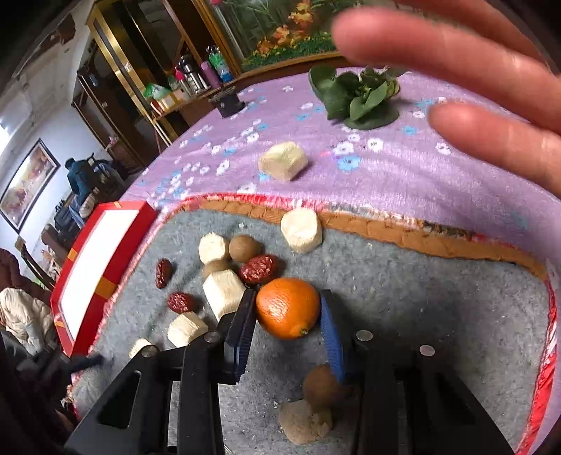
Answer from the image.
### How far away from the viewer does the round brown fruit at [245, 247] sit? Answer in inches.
6 inches.

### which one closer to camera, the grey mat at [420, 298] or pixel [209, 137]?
The grey mat at [420, 298].

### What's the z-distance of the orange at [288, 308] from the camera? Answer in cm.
10 centimeters.

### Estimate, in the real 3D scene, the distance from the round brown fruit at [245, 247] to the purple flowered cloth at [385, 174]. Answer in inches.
5 inches.

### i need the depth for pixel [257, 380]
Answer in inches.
4 inches.

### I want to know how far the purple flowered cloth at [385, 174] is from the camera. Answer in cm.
17 centimeters.

